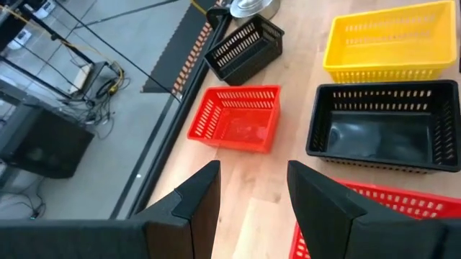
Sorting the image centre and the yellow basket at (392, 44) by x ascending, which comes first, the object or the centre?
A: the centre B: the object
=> A: the centre
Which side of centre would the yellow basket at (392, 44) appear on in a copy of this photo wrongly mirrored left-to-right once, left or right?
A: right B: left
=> B: left
